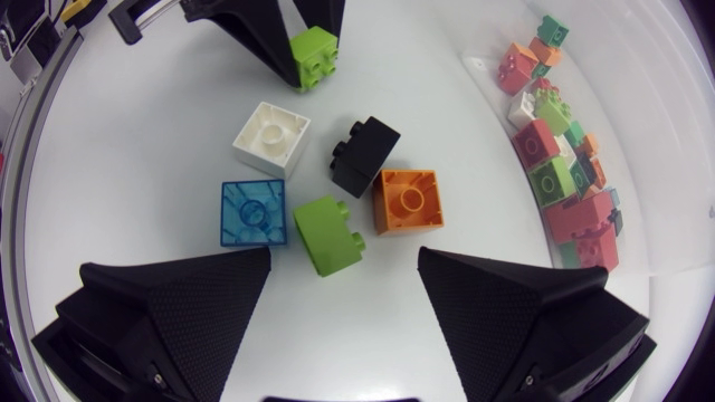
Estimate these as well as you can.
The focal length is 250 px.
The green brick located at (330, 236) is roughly 2.0 cm across.
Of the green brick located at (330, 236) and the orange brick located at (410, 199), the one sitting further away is the orange brick.
